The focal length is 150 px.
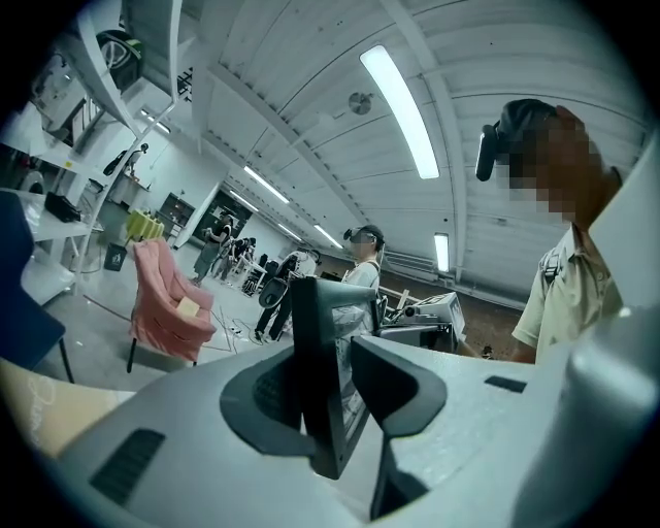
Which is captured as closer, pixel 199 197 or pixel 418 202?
pixel 418 202

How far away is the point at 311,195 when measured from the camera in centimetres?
357.3

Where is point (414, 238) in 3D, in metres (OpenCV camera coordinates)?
(1.790, -0.503, 3.138)

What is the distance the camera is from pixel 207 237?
93.33 inches

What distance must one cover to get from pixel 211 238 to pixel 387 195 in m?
3.158

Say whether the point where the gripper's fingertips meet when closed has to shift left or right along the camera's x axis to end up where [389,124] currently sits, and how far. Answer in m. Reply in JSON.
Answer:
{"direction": "right", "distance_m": 0.609}

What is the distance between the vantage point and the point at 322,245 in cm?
595.1

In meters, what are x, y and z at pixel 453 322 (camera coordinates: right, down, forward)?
(0.184, 0.092, 0.193)

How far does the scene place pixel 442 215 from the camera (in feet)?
6.841

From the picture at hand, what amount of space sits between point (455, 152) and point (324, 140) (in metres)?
1.683

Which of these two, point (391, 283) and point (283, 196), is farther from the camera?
point (391, 283)

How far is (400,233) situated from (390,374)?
140.35 inches

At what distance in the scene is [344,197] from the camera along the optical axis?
9.408ft

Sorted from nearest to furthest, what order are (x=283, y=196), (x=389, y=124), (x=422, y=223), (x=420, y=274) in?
(x=389, y=124), (x=422, y=223), (x=283, y=196), (x=420, y=274)

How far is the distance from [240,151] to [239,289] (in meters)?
3.607

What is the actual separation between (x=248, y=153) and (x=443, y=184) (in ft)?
12.707

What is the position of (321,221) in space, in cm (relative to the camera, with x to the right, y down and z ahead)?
(-32.5, -128.0, 479.6)

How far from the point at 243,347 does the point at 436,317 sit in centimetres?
227.7

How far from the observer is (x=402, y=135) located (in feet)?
4.400

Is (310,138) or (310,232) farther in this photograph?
(310,232)

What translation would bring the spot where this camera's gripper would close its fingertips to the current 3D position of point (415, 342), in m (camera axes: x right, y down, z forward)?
(0.096, 0.048, 0.058)

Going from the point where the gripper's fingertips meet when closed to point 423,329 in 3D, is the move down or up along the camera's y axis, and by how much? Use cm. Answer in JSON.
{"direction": "down", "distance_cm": 3.6}

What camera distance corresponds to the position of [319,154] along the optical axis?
220.5 cm

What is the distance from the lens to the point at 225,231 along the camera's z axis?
2521 mm

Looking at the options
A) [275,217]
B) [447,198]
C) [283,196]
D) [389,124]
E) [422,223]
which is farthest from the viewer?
[275,217]

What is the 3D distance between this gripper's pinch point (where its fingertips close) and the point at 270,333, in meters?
2.806

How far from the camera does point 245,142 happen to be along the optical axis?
8.338ft
